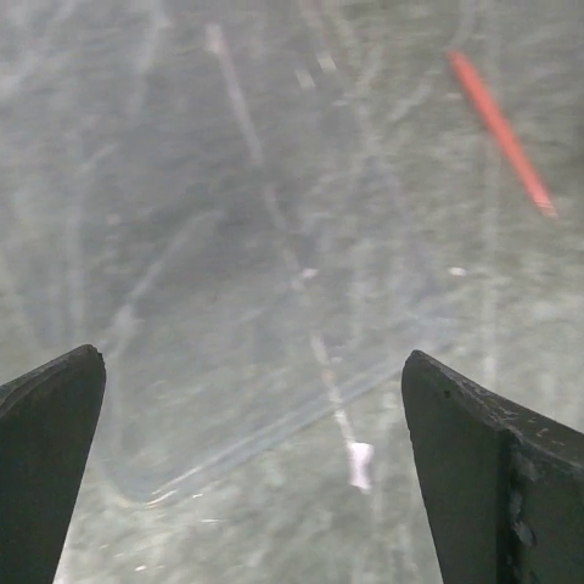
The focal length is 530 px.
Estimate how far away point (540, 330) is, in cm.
39.3
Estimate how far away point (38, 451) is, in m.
0.107
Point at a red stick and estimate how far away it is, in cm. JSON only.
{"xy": [465, 69], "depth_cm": 38.3}
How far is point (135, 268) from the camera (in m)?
0.322
